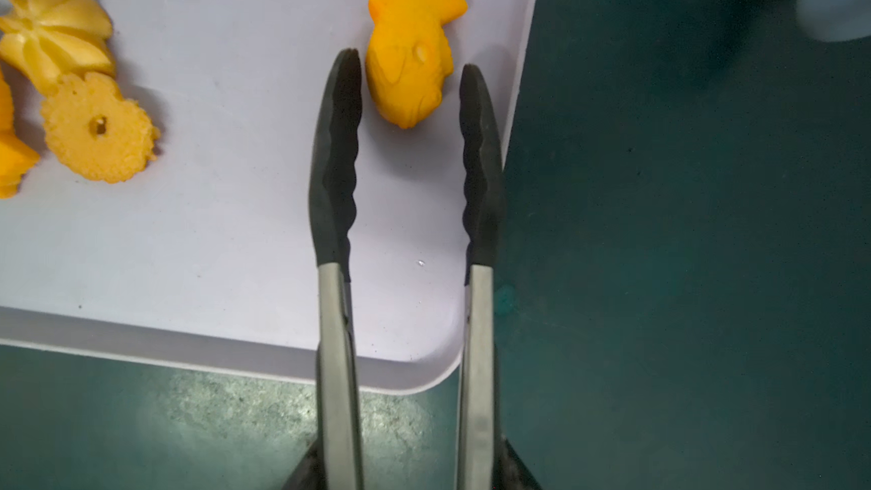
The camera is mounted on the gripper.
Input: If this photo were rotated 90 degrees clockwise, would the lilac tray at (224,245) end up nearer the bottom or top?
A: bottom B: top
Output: B
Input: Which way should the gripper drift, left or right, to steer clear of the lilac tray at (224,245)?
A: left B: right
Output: B
